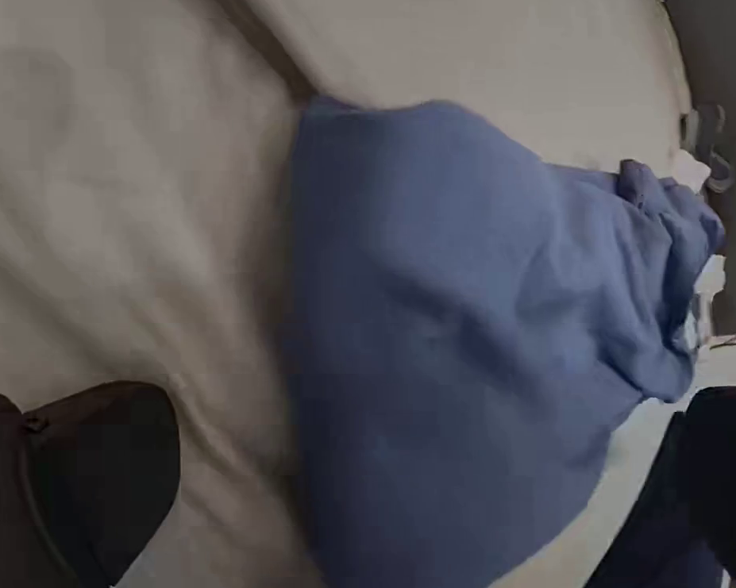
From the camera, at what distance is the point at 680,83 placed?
636 mm

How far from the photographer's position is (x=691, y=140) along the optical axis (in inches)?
22.17

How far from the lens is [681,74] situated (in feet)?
2.16

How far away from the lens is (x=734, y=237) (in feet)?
2.17

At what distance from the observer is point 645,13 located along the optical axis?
1.725 ft

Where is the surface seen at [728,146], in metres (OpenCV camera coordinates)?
(0.681, -0.241, 0.634)

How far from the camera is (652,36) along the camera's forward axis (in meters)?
0.53

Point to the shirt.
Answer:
[463, 320]

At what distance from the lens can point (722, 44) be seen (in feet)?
1.92

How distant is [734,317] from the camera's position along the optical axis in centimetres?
68.5
